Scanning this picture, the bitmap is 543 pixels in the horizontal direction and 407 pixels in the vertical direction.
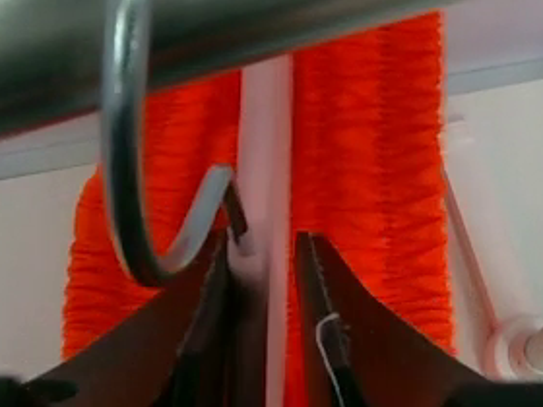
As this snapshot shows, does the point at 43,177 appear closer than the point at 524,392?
No

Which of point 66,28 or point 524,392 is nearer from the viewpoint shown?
point 524,392

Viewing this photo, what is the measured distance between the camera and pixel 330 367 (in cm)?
8.7

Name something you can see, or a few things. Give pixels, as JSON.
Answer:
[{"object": "pale-pink hanger stem", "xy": [266, 148]}, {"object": "shorts", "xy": [375, 148]}]

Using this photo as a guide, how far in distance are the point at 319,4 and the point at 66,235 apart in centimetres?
50.0

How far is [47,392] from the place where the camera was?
7.4 centimetres

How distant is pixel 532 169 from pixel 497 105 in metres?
0.062

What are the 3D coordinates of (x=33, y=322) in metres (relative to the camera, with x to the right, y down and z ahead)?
(-0.168, 0.084, 0.542)

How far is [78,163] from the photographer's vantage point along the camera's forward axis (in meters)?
0.594

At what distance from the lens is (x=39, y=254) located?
56.3 cm

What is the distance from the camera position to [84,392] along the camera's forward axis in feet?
0.242

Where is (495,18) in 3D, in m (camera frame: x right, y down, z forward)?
(0.170, -0.141, 0.564)

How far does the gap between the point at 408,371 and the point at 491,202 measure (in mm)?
492

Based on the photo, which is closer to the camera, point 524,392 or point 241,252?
point 524,392

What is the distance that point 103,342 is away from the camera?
0.300 ft

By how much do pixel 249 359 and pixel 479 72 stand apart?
544 millimetres

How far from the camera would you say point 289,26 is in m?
0.099

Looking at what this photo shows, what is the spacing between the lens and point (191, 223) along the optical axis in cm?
14.0
